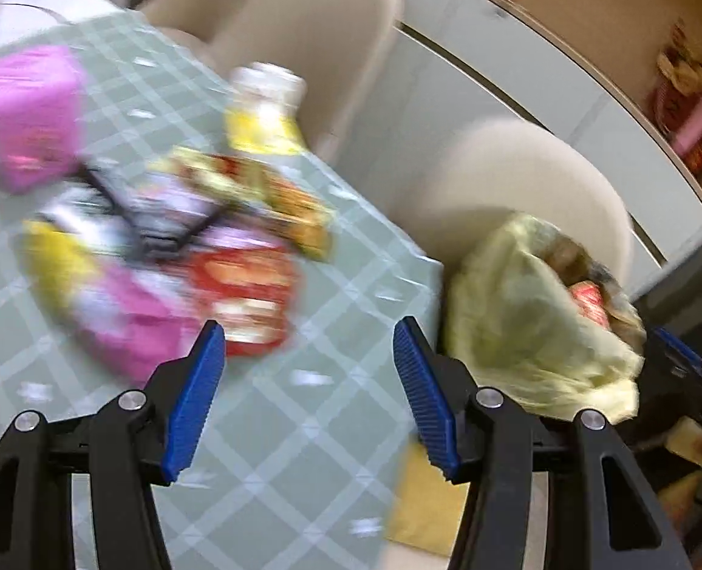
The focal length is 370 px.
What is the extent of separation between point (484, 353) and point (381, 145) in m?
0.859

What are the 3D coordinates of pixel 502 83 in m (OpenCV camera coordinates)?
(0.379, -0.464, 0.746)

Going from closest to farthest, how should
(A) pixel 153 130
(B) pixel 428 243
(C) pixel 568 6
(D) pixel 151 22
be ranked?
1. (A) pixel 153 130
2. (B) pixel 428 243
3. (C) pixel 568 6
4. (D) pixel 151 22

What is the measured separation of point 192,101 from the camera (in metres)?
0.330

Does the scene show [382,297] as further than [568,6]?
No

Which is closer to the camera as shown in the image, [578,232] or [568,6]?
[578,232]

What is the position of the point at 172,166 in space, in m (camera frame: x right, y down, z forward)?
(-0.151, -0.099, 0.278)

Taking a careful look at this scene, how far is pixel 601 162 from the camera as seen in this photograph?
70.8 centimetres

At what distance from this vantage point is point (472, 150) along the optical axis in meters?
0.350

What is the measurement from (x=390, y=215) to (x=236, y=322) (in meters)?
0.233

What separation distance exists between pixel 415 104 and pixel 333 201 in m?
0.730

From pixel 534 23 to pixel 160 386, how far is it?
3.042ft

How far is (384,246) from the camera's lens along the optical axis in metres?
0.327

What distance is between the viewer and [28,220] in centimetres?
19.8

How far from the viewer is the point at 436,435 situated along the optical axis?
8.0 centimetres

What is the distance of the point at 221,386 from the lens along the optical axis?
0.703 feet

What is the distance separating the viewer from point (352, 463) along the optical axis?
222 mm

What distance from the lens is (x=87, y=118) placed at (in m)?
0.265

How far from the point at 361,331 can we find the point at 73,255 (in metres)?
0.199

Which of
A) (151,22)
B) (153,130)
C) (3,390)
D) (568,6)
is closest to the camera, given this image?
(3,390)

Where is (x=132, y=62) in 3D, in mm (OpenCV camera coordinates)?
(-257, -261, 328)

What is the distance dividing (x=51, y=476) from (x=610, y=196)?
56.6 centimetres

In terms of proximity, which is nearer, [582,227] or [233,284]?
[233,284]
